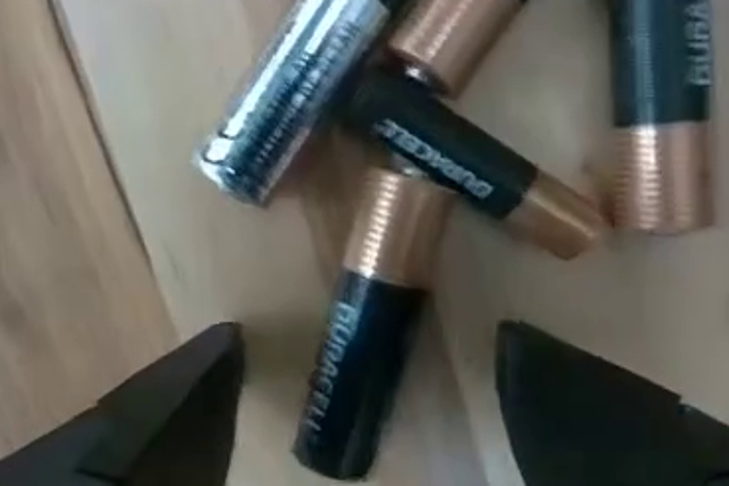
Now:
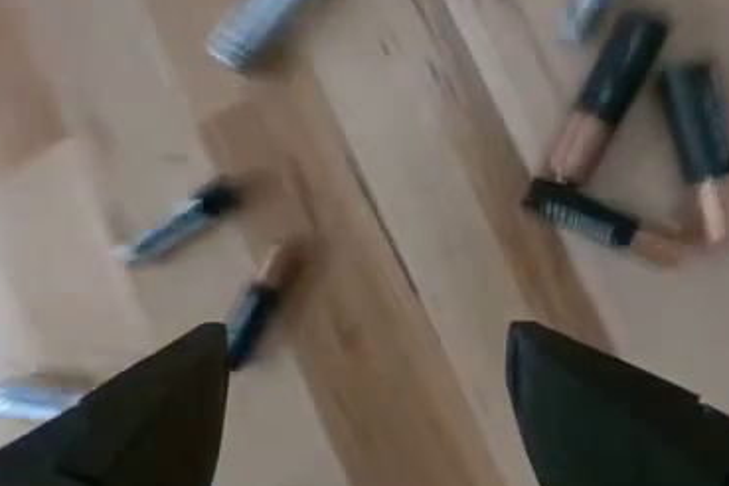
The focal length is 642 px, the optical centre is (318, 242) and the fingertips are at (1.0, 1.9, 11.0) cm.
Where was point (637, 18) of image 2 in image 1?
out of view
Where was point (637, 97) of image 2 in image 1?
out of view
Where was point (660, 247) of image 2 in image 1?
[560, 225]
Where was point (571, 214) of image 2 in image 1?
[426, 143]
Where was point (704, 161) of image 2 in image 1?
[653, 84]
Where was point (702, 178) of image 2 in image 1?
[641, 120]
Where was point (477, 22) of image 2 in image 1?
out of view
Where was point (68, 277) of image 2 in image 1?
out of view
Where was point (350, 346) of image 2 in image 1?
[18, 323]
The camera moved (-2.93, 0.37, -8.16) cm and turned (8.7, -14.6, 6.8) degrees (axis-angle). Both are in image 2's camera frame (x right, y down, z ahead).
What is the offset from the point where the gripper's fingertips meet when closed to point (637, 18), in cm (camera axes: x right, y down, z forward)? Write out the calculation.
In image 1: out of view, so can't triangulate
Estimated depth: about 16.9 cm
Right of the camera = (x - centre x) * depth / focal length = (637 - 318) * 16.9 / 642 = 8.4 cm
Down from the camera = (y - centre y) * depth / focal length = (18 - 242) * 16.9 / 642 = -5.9 cm
Offset = (right, down, depth) - fingertips = (8.4, -5.9, 16.9) - (1.0, 1.9, 11.0) = (7.4, -7.8, 5.9) cm
Would the fingertips close on that exact spot? no
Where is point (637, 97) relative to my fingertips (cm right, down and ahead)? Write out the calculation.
In image 1: out of view, so can't triangulate
Estimated depth: about 17.3 cm
Right of the camera = (x - centre x) * depth / focal length = (637 - 318) * 17.3 / 642 = 8.6 cm
Down from the camera = (y - centre y) * depth / focal length = (97 - 242) * 17.3 / 642 = -3.9 cm
Offset = (right, down, depth) - fingertips = (8.6, -3.9, 17.3) - (1.0, 1.9, 11.0) = (7.6, -5.8, 6.3) cm
Would the fingertips close on that exact spot? no
